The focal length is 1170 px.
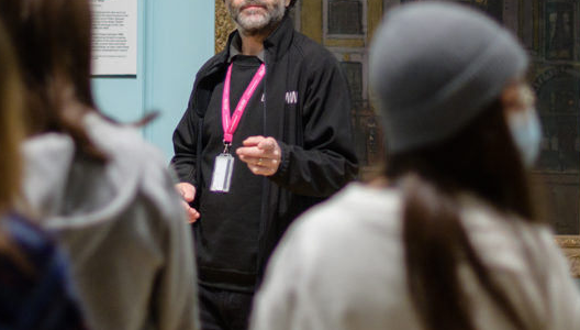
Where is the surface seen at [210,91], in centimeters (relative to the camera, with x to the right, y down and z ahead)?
(-32, -29, 462)

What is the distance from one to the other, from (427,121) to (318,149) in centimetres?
256

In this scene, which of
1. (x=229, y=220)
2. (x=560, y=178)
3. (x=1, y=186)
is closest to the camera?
(x=1, y=186)

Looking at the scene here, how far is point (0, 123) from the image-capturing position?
164 cm

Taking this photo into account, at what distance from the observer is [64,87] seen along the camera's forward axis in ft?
6.88

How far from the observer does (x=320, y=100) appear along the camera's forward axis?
14.3ft

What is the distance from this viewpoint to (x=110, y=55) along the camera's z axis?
533cm

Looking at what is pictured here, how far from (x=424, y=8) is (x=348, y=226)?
0.36m

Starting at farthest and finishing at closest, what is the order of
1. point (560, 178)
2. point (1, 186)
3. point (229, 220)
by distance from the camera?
point (560, 178), point (229, 220), point (1, 186)

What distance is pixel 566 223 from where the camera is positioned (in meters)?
5.48

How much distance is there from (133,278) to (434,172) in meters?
0.61

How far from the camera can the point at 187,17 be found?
17.6 feet

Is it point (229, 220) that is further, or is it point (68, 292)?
point (229, 220)

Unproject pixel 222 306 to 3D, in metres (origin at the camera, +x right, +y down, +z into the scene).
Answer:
(-0.25, 0.52, 4.27)

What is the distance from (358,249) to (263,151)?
7.40ft

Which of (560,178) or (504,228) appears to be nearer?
(504,228)

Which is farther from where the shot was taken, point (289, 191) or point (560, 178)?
point (560, 178)

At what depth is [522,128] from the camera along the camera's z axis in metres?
1.92

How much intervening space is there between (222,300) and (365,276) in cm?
254

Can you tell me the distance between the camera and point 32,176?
198cm

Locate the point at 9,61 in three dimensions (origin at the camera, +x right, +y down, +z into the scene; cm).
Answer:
(-41, -15, 168)

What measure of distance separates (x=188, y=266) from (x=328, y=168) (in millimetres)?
2024

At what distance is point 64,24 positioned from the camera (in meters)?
2.10
